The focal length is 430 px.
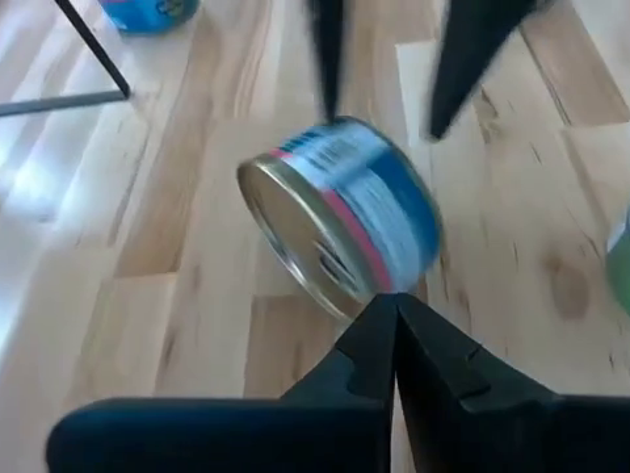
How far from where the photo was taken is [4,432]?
211mm

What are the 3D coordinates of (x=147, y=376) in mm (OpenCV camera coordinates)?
(-79, 67, 211)

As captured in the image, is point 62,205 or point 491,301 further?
point 62,205

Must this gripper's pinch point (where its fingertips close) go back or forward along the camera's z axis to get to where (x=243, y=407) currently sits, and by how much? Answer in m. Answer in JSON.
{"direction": "back", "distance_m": 0.073}

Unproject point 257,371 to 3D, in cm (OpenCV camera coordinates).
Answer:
(-2.6, 6.2, 20.0)

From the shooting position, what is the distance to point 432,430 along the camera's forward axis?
2.73 inches

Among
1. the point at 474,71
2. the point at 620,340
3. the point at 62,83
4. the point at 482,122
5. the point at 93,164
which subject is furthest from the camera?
the point at 62,83

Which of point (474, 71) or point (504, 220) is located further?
point (504, 220)

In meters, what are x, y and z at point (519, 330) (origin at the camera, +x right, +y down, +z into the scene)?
(0.092, 0.042, 0.182)

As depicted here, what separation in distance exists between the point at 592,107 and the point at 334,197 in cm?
20.1

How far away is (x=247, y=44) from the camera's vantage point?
0.345 meters

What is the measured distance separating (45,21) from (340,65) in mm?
413

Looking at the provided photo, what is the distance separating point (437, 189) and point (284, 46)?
18.2 centimetres

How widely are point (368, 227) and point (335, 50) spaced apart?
2.33 inches

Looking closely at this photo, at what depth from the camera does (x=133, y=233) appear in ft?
0.858

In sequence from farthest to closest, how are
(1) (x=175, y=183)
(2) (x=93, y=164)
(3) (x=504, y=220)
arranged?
(2) (x=93, y=164) → (1) (x=175, y=183) → (3) (x=504, y=220)

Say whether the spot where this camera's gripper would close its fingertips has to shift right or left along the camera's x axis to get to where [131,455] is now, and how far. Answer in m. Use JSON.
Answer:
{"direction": "left", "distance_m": 0.037}

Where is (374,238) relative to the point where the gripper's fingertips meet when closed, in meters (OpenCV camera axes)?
(-0.001, -0.019, 0.033)

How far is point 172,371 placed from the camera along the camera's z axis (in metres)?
0.209

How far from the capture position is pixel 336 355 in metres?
0.070

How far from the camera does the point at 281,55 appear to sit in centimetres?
32.8

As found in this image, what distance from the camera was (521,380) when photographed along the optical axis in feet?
0.194

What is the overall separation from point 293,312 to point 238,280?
0.120ft

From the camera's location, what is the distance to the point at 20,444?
206 millimetres

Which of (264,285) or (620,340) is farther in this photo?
(264,285)

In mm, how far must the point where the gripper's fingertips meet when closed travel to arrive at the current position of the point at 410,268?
48

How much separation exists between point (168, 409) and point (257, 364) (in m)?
0.173
